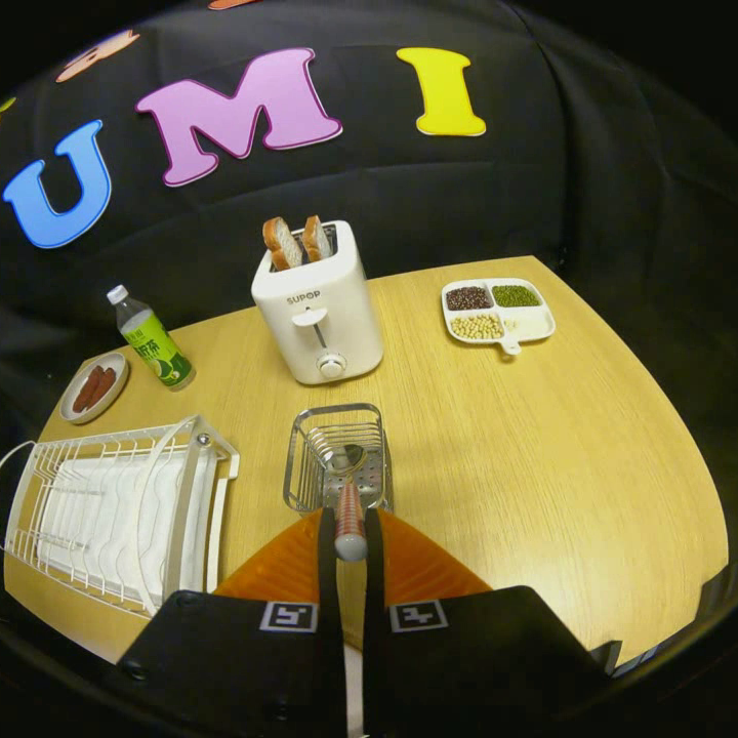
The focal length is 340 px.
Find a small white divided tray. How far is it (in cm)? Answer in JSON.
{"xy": [525, 321], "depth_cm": 40.8}
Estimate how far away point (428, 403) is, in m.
0.367
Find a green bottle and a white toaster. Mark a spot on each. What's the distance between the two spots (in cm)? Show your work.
Green bottle: at (147, 336), depth ≈ 41.7 cm
White toaster: at (311, 298), depth ≈ 32.3 cm
Offset across the image ≈ 25.8 cm
Depth offset = 41.7 - 32.3 = 9.4 cm
Straight-line distance = √(offset across the image² + depth offset²) = √(25.8² + 9.4²) = 27.5 cm
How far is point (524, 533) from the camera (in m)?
0.232
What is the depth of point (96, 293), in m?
0.602
